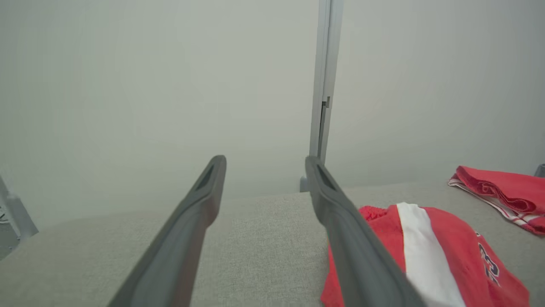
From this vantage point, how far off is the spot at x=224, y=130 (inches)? 24 inches
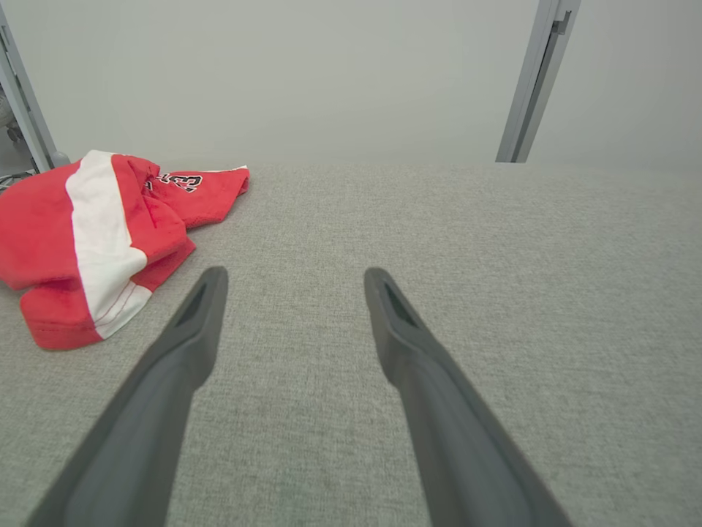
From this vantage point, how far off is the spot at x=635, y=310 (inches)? 9 inches
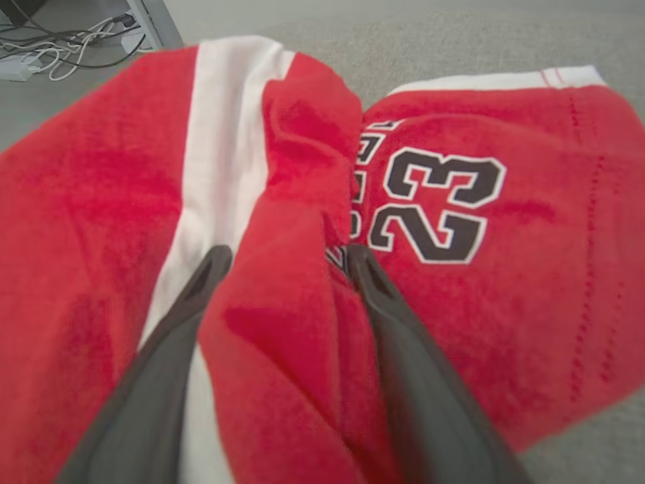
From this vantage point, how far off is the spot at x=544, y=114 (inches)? 4 inches
